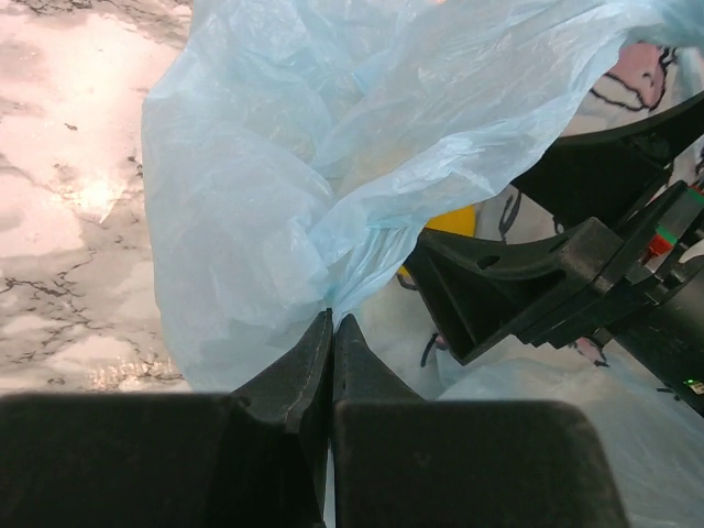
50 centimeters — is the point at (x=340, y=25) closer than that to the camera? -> yes
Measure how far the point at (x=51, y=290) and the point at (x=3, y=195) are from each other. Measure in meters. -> That's roughly 0.06 meters.
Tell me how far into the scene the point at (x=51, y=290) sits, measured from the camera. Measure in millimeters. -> Around 236 millimeters.
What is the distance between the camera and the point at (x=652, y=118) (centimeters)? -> 19 centimeters or so.
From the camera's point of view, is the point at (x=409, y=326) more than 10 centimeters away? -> yes
